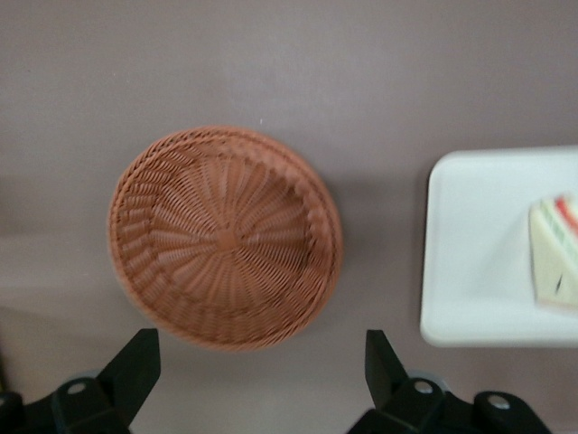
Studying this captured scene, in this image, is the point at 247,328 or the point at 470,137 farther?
the point at 247,328

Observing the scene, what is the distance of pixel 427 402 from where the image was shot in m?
0.10

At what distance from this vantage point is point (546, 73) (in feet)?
1.34

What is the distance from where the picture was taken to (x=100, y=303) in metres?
0.53

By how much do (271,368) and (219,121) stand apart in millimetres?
370

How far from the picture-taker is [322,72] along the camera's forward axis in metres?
0.42

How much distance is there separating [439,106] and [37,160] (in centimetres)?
53.2

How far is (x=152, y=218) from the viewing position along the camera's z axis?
0.47 m

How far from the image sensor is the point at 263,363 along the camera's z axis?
0.54 meters

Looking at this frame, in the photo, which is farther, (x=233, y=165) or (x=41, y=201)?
(x=41, y=201)

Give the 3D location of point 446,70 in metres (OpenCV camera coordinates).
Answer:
(0.184, -0.180, 0.414)

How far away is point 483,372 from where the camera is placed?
1.696 ft

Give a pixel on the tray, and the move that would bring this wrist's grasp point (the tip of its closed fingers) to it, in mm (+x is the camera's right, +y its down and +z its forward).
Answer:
(473, 253), offset (257, -10, 305)

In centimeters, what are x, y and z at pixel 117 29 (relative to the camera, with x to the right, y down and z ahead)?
(-21.2, -23.5, 42.5)

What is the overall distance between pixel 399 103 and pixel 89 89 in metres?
0.39

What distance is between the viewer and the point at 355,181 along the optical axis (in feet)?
1.49

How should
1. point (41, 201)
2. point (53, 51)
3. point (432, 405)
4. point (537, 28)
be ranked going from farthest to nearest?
point (41, 201), point (53, 51), point (537, 28), point (432, 405)

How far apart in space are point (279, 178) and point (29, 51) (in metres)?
0.35
